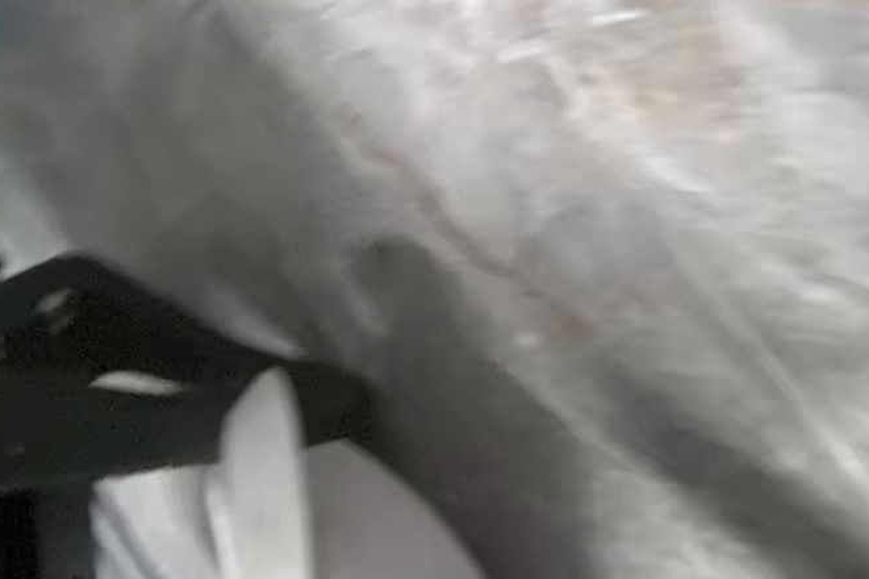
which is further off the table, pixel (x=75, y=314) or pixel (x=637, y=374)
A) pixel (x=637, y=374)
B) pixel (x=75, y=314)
B
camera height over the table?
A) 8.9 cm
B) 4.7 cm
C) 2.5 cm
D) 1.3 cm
A
